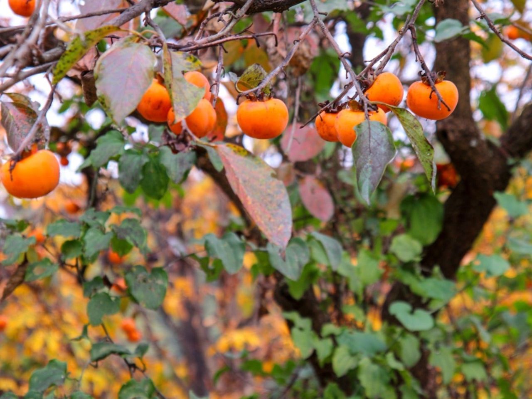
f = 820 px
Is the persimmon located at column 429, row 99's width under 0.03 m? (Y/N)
N
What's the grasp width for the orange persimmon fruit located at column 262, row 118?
I'd say 0.06 m.
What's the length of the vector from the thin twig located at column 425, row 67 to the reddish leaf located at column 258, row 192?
Looks like 0.26 m.
